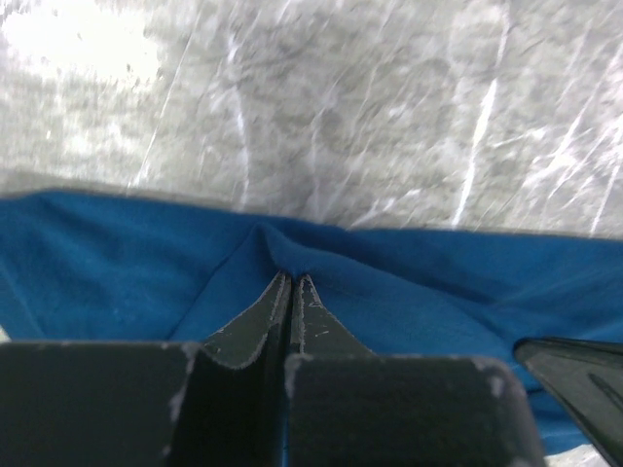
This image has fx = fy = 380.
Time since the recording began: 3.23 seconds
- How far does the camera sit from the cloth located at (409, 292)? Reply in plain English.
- The distance from the camera to the cloth located at (409, 292) is 21.3 cm.
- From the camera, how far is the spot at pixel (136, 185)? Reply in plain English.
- The distance between the lens and the spot at pixel (136, 185) is 16.5 cm.
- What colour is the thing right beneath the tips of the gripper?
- Blue
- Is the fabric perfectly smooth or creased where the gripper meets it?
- Creased
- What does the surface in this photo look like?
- grey, shiny and streaked
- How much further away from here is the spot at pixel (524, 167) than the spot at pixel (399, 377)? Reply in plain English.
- From the viewpoint, the spot at pixel (524, 167) is farther than the spot at pixel (399, 377) by approximately 18.4 cm.
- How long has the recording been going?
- The recording has been going for 3.23 seconds.
